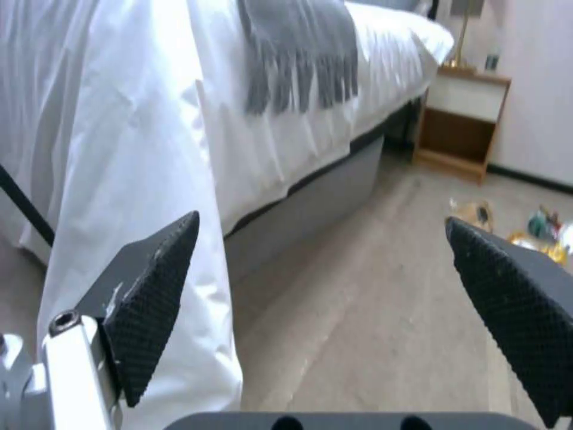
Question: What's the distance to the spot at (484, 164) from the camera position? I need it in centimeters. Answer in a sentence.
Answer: The camera sees the spot at (484, 164) at a depth of 157.6 cm.

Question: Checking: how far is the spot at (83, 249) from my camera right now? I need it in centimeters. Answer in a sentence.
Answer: The spot at (83, 249) lies at roughly 31.8 cm from the camera.

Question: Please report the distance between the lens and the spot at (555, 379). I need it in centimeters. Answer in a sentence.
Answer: The distance from the camera to the spot at (555, 379) is 7.2 cm.

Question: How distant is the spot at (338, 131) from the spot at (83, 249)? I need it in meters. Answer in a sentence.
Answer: In the real scene, the spot at (83, 249) and the spot at (338, 131) are separated by 0.581 m, point to point.

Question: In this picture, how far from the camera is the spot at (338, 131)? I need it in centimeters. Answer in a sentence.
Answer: The spot at (338, 131) has a depth from the camera of 73.8 cm.

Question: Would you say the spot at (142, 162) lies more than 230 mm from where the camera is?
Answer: yes

